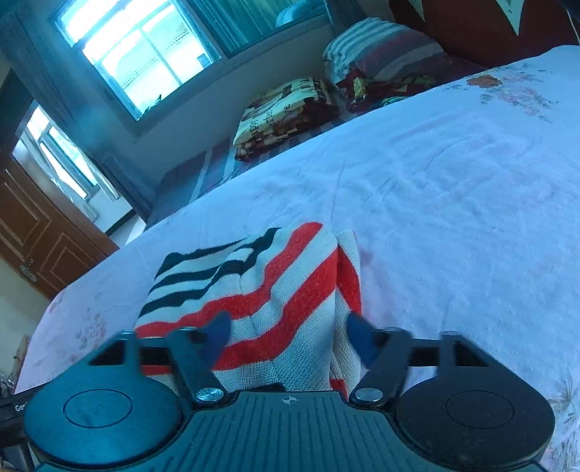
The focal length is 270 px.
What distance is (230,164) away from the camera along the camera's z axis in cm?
126.6

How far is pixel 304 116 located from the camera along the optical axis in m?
1.037

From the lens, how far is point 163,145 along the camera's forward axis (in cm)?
165.7

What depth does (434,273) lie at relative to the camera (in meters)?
0.182

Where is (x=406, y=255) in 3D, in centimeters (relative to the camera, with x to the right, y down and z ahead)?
(9.7, 0.4, 20.4)

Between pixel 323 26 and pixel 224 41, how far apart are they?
640 millimetres

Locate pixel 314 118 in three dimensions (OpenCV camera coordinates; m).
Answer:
(0.113, -0.557, 1.037)

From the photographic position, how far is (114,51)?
135.2 centimetres

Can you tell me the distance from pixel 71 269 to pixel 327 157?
7.863 feet

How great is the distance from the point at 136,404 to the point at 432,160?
1.021 feet

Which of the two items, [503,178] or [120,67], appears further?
[120,67]

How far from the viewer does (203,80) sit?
1.424m

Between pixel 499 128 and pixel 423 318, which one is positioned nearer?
pixel 423 318

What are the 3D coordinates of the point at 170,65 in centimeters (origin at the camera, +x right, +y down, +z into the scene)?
(-86.7, -137.1, 151.3)

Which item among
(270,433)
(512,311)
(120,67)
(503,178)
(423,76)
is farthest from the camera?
(120,67)

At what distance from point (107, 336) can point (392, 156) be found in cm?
49.9

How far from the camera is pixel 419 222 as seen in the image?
217 millimetres

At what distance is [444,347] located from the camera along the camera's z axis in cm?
7.4

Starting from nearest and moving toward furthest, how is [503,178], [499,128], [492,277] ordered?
[492,277] → [503,178] → [499,128]

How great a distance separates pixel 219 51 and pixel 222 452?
1.902 m

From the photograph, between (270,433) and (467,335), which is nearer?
(270,433)

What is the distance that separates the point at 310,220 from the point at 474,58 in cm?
126.7

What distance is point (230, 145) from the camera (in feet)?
4.891
